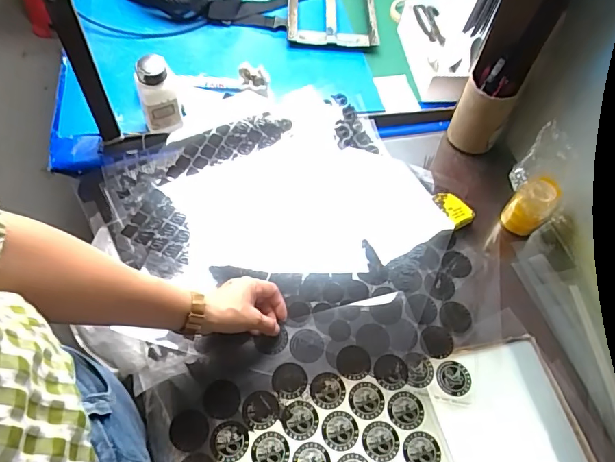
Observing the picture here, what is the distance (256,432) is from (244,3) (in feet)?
2.62

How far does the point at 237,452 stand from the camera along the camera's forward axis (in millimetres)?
500

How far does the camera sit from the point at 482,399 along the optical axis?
546mm

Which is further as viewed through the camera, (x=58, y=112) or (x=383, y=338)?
(x=58, y=112)

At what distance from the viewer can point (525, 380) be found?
0.56 meters

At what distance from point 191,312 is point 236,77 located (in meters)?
0.45

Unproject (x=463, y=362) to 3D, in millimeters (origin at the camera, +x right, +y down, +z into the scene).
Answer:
(195, 164, 572)

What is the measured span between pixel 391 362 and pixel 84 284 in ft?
1.19

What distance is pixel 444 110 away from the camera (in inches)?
32.66

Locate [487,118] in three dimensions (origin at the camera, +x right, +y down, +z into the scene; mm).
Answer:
(284, -178, 723)

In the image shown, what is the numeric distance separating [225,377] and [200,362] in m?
0.04

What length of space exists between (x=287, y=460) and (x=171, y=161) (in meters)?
0.44

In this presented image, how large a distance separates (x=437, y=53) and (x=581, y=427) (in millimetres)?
701

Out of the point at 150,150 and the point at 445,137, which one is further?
the point at 445,137

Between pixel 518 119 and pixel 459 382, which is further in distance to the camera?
pixel 518 119

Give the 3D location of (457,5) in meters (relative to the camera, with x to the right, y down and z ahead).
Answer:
(0.302, -0.453, 0.919)

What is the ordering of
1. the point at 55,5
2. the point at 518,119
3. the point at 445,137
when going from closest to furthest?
1. the point at 55,5
2. the point at 518,119
3. the point at 445,137

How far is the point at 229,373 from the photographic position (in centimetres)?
54.2

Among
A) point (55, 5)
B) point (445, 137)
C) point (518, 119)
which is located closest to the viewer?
point (55, 5)

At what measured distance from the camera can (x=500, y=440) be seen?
20.60 inches

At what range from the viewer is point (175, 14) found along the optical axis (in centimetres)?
85.4

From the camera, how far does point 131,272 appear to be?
1.381 feet

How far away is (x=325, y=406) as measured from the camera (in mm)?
532
